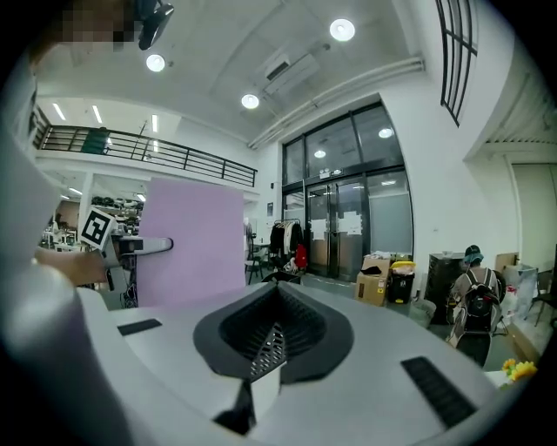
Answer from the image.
Q1. Camera-to-surface at x=292, y=204 range, in m? Number only.
A1. 4.17

Q2. Depth estimate for the surface at x=358, y=154, please. I need it in m. Number only.
A2. 2.74

Q3. Tell me how far it is between the surface at x=358, y=154 and the surface at x=257, y=139. I need it in m. Number only.
A3. 3.72

Q4. camera to the surface at x=260, y=205 distance pls
I need it in m. Number only.
A4. 4.84

Q5. When you look at this photo, can you tell me which of the two, the surface at x=267, y=154 or the surface at x=310, y=151, is positioned farther away from the camera that took it?
A5. surface at x=267, y=154

